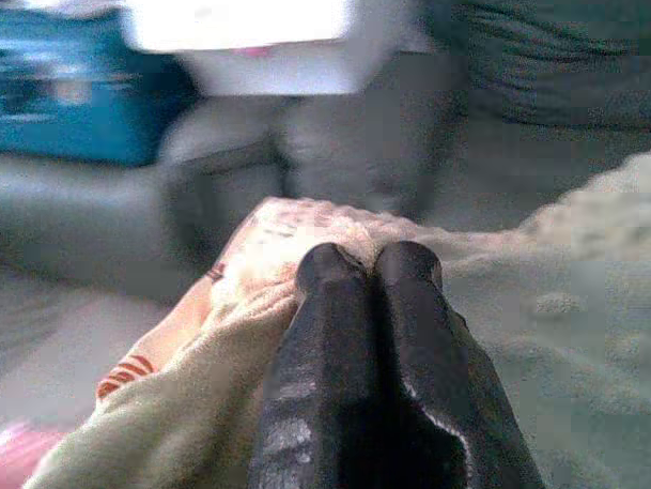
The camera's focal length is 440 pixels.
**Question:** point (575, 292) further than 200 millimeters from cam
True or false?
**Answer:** False.

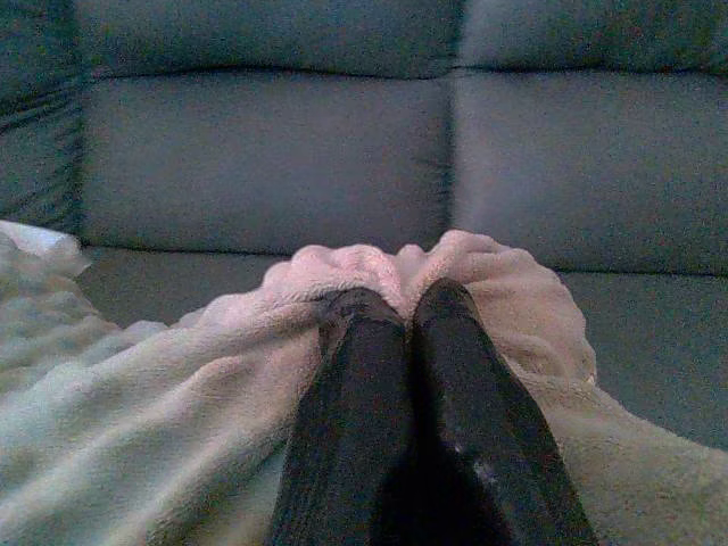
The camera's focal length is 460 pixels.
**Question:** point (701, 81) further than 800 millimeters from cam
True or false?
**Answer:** False.

